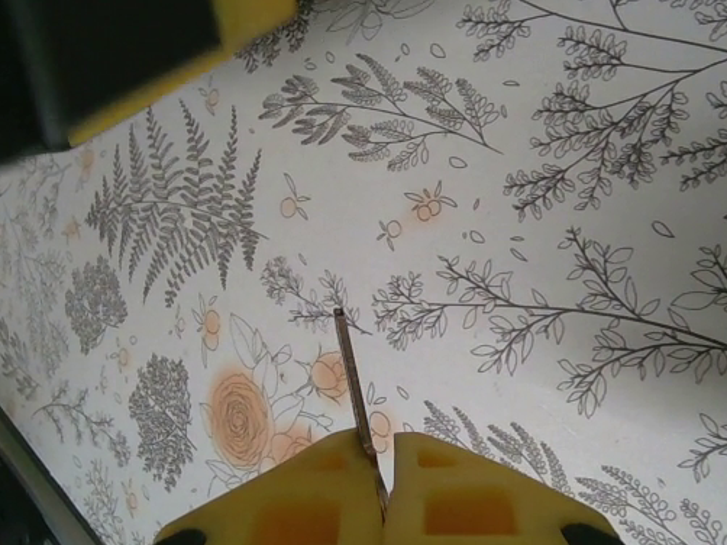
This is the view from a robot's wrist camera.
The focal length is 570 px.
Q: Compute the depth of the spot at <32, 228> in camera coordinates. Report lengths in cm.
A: 38.6 cm
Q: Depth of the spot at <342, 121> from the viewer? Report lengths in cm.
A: 20.1 cm
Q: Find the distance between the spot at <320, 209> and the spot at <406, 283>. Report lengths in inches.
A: 1.8 in
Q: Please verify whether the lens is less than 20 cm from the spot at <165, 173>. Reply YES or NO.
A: NO
